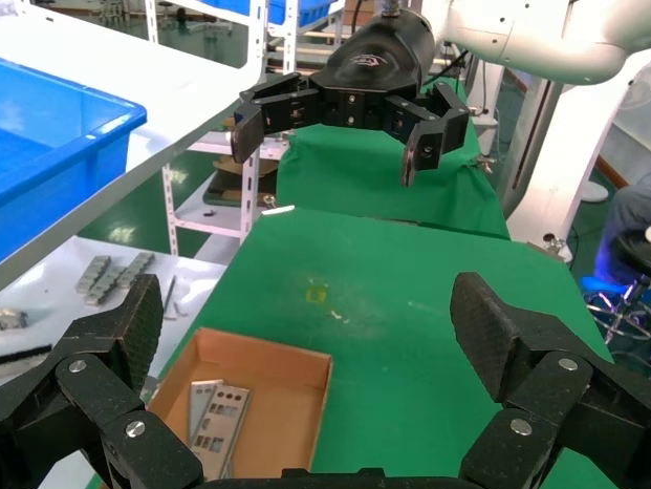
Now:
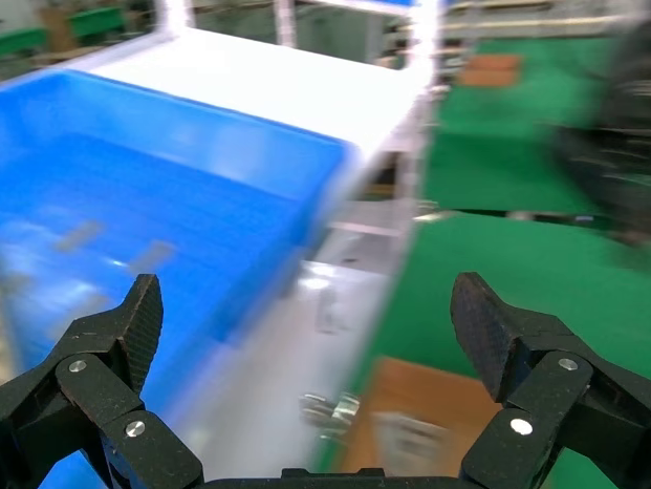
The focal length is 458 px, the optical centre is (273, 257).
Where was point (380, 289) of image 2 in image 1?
[219, 277]
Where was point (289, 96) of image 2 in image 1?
[119, 76]
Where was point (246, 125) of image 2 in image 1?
[40, 82]
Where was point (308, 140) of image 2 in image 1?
[99, 100]
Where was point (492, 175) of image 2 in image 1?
[341, 183]
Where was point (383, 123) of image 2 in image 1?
[202, 106]
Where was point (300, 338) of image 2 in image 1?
hidden
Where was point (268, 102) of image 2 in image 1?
[96, 80]
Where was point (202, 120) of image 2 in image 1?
out of view
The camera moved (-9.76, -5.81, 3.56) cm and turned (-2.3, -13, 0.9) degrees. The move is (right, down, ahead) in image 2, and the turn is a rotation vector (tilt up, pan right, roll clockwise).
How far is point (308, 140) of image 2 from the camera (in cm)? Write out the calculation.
In image 1: (99, 100)
Lens distortion: small
With the camera's turn undone = (99, 100) rotated by (2.3, 13, -0.9) degrees = (206, 91)
Parallax in x = 206 - 308 = -102 px
Pixels from centre = 206 - 273 = -67 px
Depth = (focal length * move right - pixels from centre * move ahead) / parallax = (458 * (-9.76) - (-67) * 3.56) / (-102) = (-4470.08 - (-238.52)) / (-102) = -4231.56 / (-102) = 41.5 cm
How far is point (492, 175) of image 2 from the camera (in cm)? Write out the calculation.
In image 1: (341, 183)
Lens distortion: small
With the camera's turn undone = (341, 183) rotated by (2.3, 13, -0.9) degrees = (452, 157)
Parallax in x = 452 - 492 = -40 px
Pixels from centre = 452 - 273 = 179 px
Depth = (focal length * move right - pixels from centre * move ahead) / parallax = (458 * (-9.76) - 179 * 3.56) / (-40) = (-4470.08 - 637.24) / (-40) = -5107.32 / (-40) = 127.7 cm
